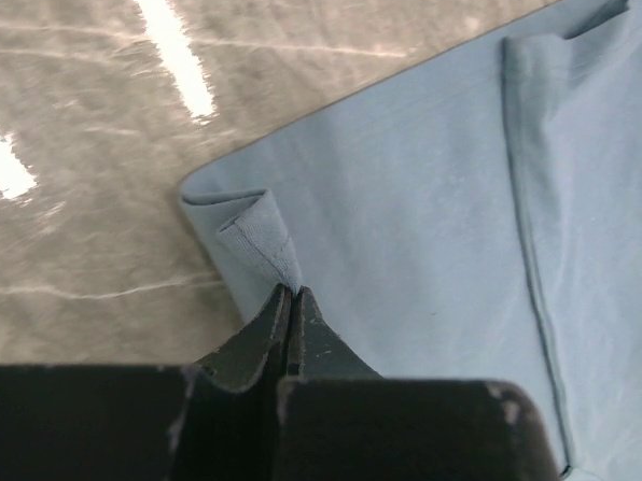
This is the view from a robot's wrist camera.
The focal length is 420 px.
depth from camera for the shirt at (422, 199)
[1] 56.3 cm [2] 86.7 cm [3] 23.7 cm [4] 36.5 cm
3
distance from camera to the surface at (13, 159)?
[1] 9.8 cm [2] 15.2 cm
2
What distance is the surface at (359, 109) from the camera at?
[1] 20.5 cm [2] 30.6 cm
1
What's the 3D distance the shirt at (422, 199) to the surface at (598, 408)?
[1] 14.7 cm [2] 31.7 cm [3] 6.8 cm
2
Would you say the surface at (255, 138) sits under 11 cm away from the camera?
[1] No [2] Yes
1
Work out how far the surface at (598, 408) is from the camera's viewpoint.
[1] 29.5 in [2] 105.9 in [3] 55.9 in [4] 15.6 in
4
